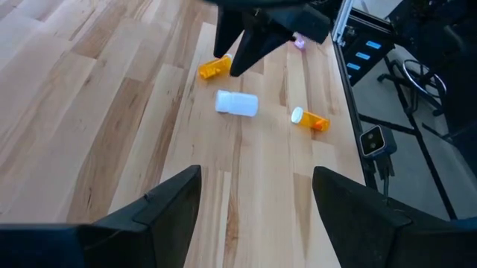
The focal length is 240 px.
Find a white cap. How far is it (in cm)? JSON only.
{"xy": [222, 100], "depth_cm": 36.2}
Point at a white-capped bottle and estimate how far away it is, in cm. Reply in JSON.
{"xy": [237, 103], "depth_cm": 36.4}
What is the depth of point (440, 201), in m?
1.655
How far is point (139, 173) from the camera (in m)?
0.288
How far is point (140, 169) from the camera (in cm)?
29.1
